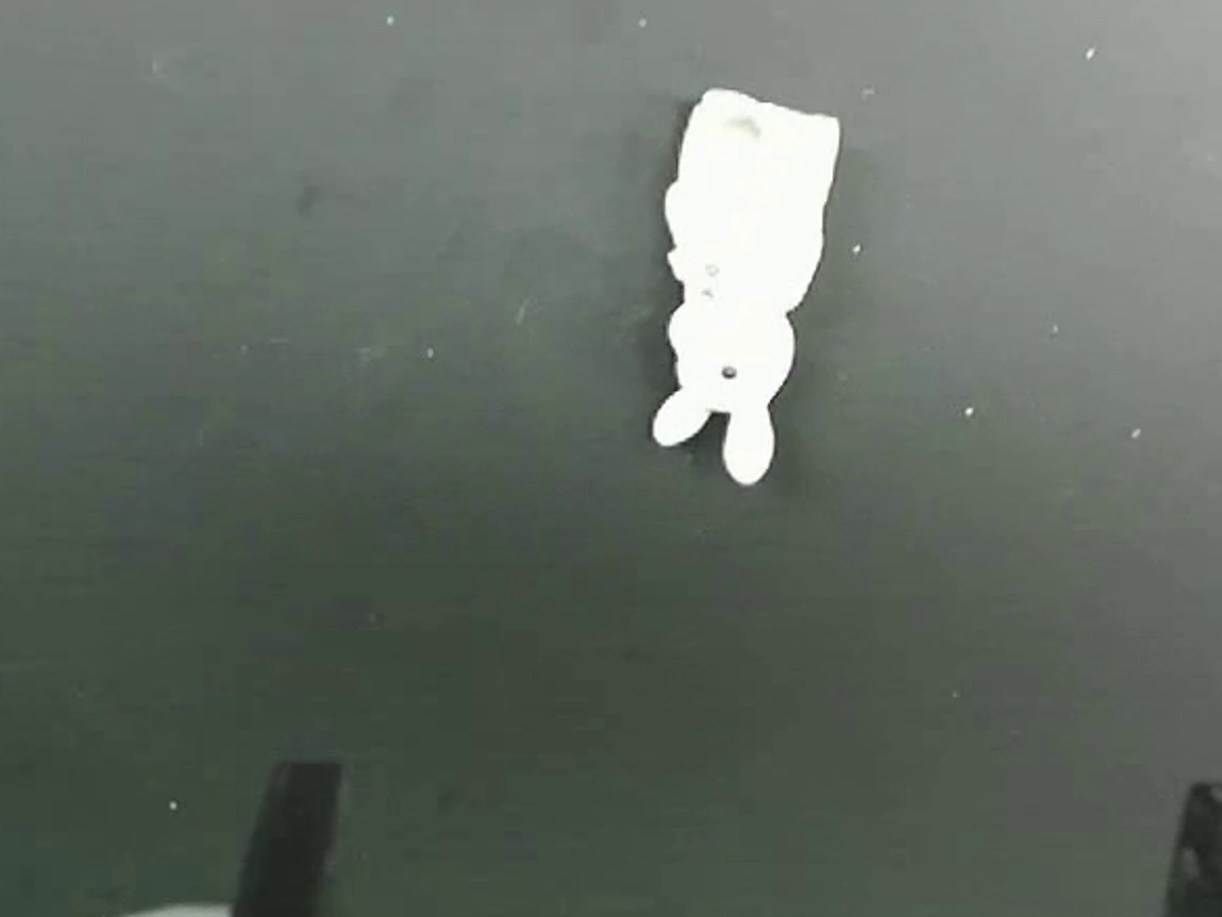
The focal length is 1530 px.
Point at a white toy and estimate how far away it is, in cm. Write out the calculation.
Pixel: (750, 237)
Endpoints: (691, 436), (773, 102)
Span in the image = sqrt((773 - 691)^2 + (436 - 102)^2) = 344 px
Actual span: about 9.1 cm
Distance from the camera = focal length * actual span / span in the image = 1530 * 9.1 / 344 = 40.5 cm
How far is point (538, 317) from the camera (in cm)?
43.3
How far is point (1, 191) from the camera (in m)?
0.435
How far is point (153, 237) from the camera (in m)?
0.436
